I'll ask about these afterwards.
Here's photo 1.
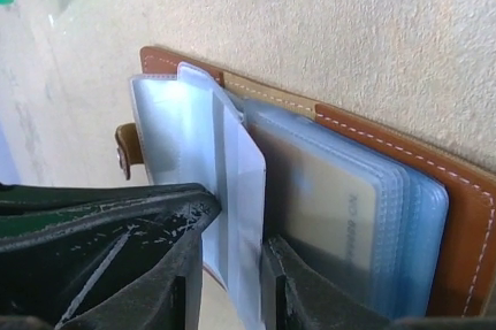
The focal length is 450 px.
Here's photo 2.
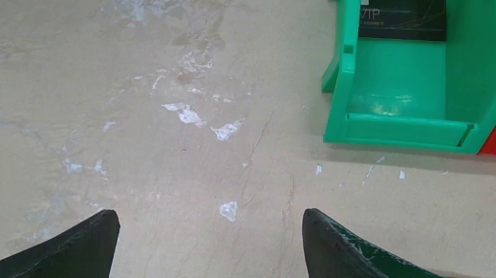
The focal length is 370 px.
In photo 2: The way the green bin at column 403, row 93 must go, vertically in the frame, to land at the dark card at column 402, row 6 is up.
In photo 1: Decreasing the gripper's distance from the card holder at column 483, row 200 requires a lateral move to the right.
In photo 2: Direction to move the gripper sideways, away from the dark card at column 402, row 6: left.
